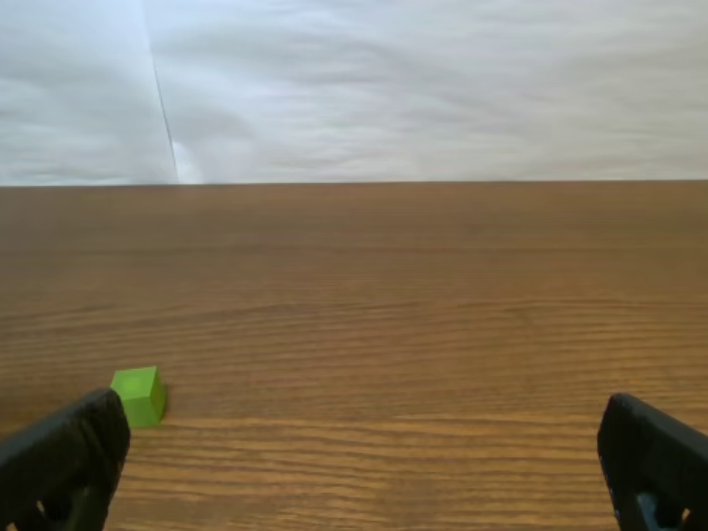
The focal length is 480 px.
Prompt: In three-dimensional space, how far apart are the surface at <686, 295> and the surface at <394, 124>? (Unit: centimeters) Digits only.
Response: 35.8

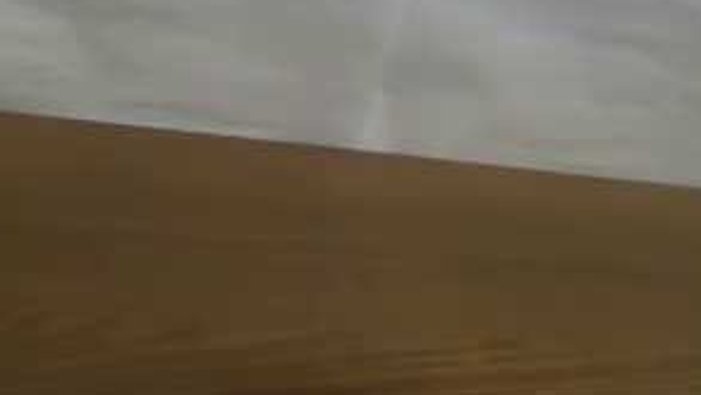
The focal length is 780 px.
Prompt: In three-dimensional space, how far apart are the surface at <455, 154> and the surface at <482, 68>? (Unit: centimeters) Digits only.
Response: 8.2

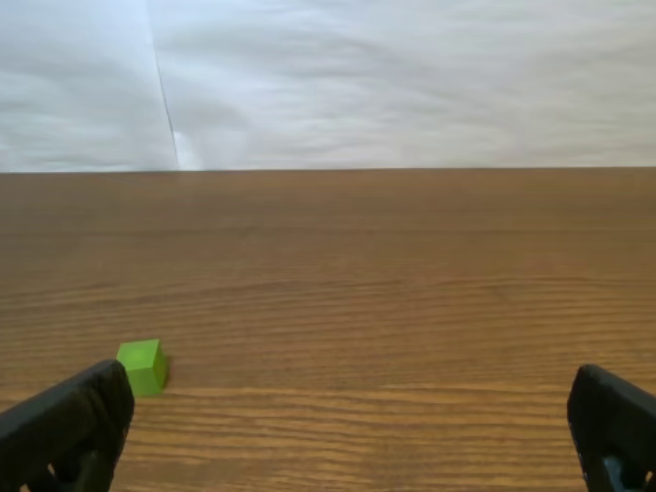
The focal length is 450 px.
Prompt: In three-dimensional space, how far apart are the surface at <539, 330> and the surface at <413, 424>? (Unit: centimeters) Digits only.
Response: 14.1

